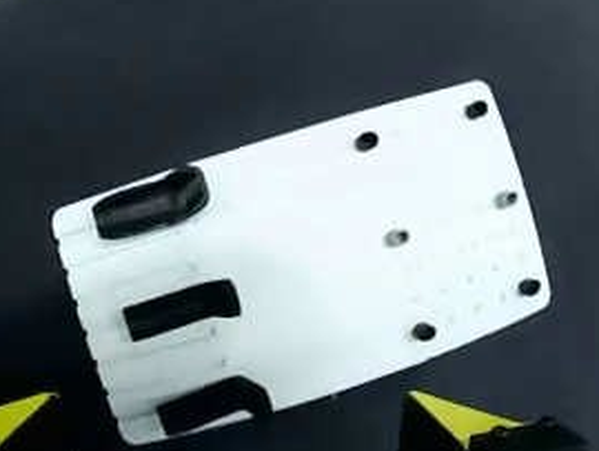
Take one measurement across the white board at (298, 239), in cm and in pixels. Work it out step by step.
Physical size ≈ 15.8 cm
Edges: (268, 139), (343, 390)
Size in pixels = sqrt((343 - 268)^2 + (390 - 139)^2) = 262 px
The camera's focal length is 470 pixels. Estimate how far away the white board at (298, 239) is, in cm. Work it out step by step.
Distance from the camera = focal length * physical size / size in pixels = 470 * 15.8 / 262 = 28.3 cm
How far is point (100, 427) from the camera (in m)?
0.279
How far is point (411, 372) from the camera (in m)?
0.276
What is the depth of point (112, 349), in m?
0.274
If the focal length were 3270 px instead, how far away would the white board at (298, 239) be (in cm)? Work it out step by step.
Distance from the camera = focal length * physical size / size in pixels = 3270 * 15.8 / 262 = 197.2 cm
